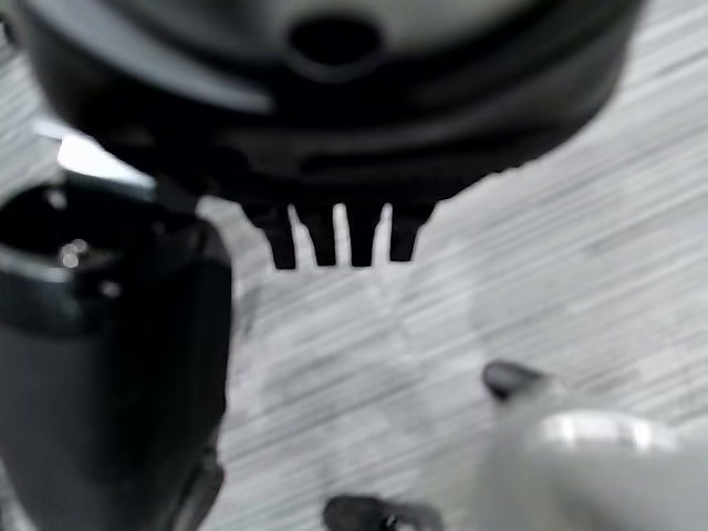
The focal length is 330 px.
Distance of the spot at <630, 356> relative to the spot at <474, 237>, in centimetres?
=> It comes to 30.4 centimetres.
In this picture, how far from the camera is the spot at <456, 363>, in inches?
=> Roughly 22.8 inches.
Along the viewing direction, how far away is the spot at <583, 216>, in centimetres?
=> Around 56.9 centimetres.
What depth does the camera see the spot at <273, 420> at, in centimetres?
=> Somewhere near 65.4 centimetres.
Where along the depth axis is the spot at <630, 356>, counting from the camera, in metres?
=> I'd say 0.522 metres.
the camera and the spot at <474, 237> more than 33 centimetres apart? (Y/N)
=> Y
